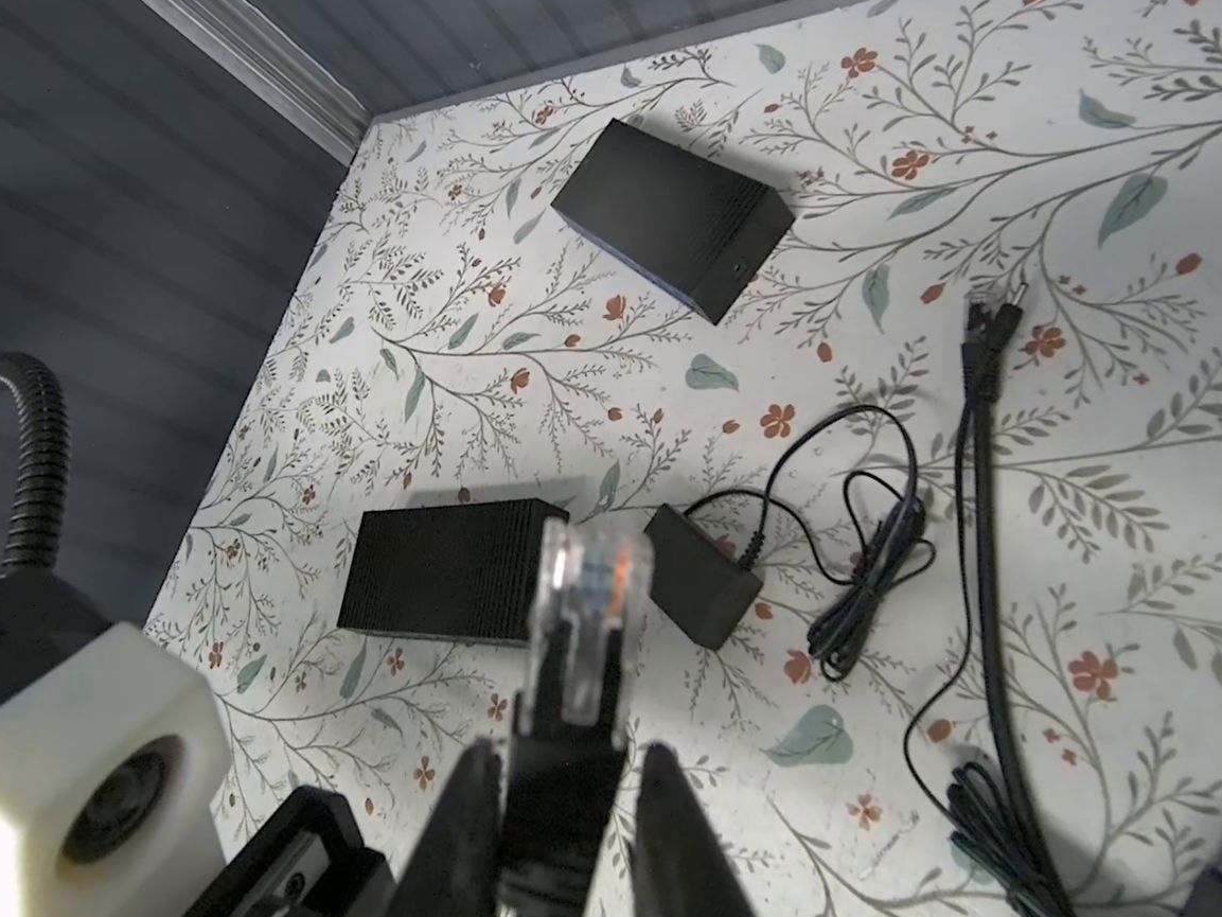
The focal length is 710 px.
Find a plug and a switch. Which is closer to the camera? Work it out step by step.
Plug: at (594, 603), depth ≈ 7.8 cm
Switch: at (670, 216), depth ≈ 38.8 cm
Depths: 7.8 < 38.8
Answer: plug
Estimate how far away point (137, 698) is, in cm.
11.1
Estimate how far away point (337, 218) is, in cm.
68.7
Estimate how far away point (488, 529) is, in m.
0.377
